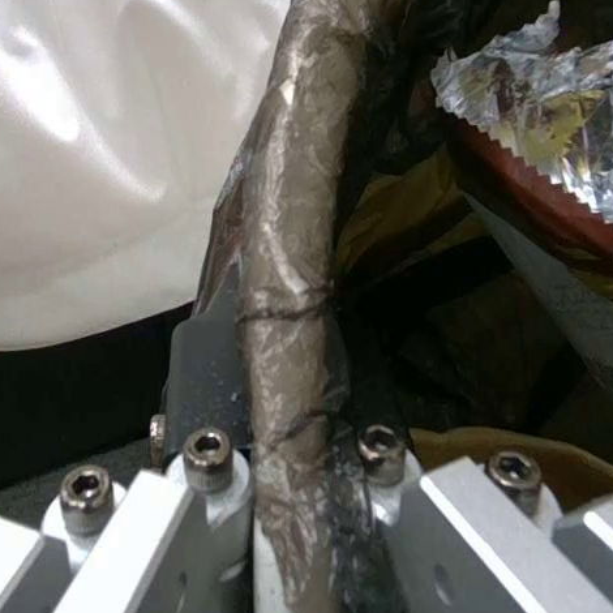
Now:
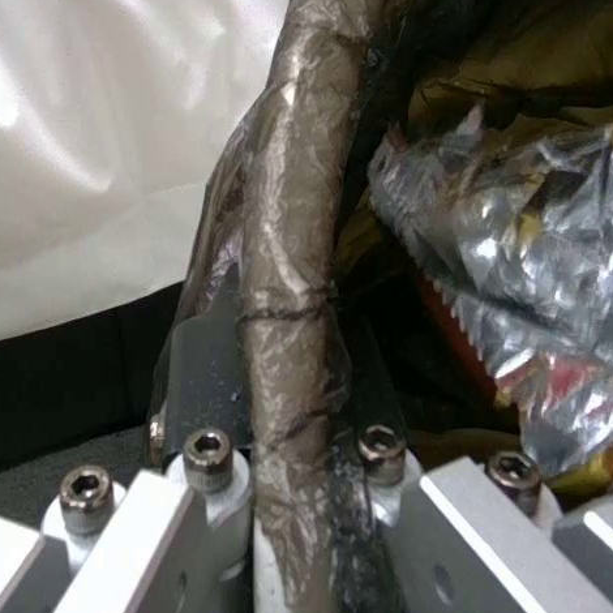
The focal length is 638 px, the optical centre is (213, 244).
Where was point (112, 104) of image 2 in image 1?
[166, 117]
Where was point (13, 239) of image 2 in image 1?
[74, 246]
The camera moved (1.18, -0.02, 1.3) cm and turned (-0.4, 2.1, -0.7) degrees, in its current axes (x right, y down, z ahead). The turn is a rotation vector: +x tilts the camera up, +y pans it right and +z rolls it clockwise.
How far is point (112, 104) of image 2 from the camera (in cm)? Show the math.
In image 1: (166, 117)
Lens distortion: small, but non-square pixels can throw off triangulation
Estimated depth ≈ 26.3 cm
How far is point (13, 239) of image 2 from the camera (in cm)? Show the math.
In image 1: (74, 246)
Lens distortion: small
Without the rotation = (74, 246) rotated by (0.4, -2.1, 0.7) degrees = (49, 240)
Parallax in x = 49 - 13 = 36 px
Pixels from centre = 49 - 213 = -164 px
Depth = (focal length * move right - pixels from centre * move ahead) / parallax = (638 * 1.18 - (-164) * 1.3) / 36 = (752.84 - (-213.2)) / 36 = 966.04 / 36 = 26.8 cm
